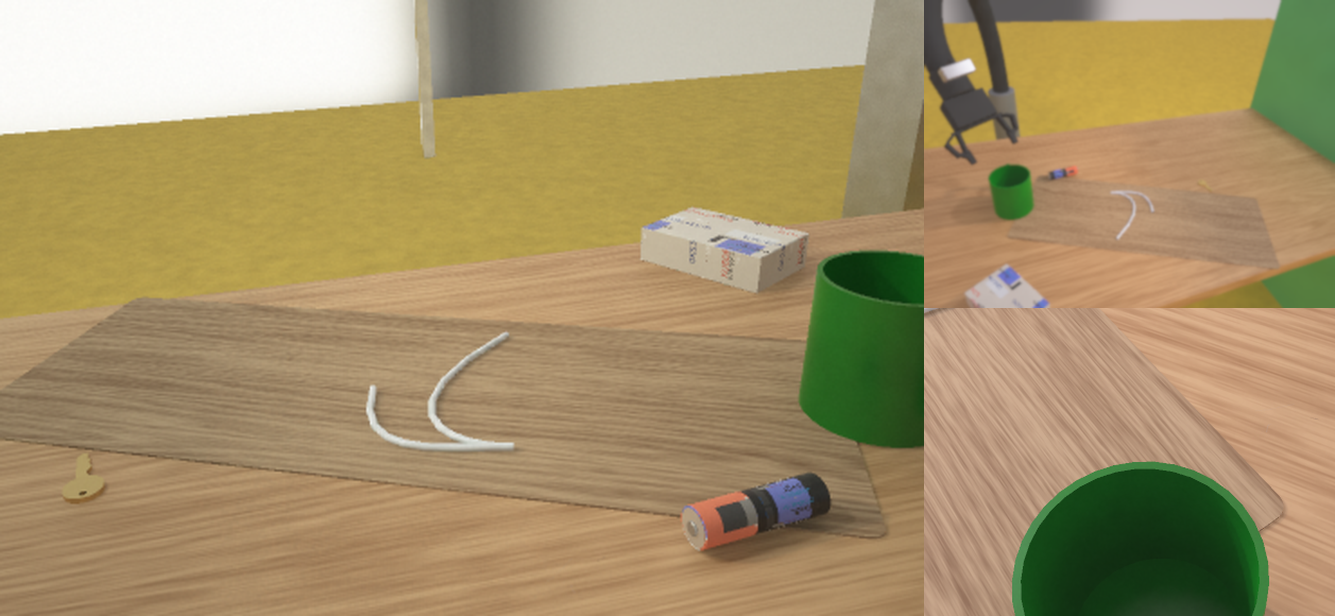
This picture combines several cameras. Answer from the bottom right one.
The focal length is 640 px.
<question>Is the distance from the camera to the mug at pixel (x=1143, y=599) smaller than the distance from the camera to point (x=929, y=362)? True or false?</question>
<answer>True.</answer>
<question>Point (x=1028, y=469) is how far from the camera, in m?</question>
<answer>Close to 0.335 m.</answer>
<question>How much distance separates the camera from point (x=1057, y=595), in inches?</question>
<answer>Roughly 10.0 in.</answer>
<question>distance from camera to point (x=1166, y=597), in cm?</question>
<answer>Roughly 28.5 cm from the viewpoint.</answer>
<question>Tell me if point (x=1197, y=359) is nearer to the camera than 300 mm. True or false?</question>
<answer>False.</answer>
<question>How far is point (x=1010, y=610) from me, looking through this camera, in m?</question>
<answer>Somewhere near 0.295 m.</answer>
